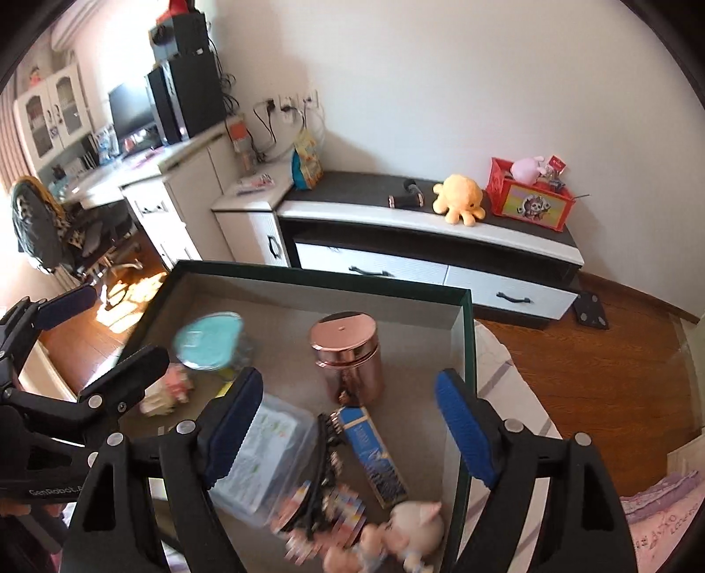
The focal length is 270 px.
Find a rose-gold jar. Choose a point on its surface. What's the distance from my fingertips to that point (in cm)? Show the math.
Where the fingertips would meet: at (350, 377), depth ≈ 12.9 cm
Rose-gold jar: at (343, 339), depth ≈ 17.6 cm
Ahead = object depth − fingertip depth = 17.6 − 12.9 = 4.7 cm
Right of the fingertips ≈ -0.4 cm
Down from the fingertips ≈ -1.2 cm
Distance = √(ahead² + right² + down²) = √(4.7² + (-0.4)² + (-1.2)²) = 4.9 cm
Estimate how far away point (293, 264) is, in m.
1.15
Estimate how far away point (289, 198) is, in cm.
100.2
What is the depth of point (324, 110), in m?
0.93
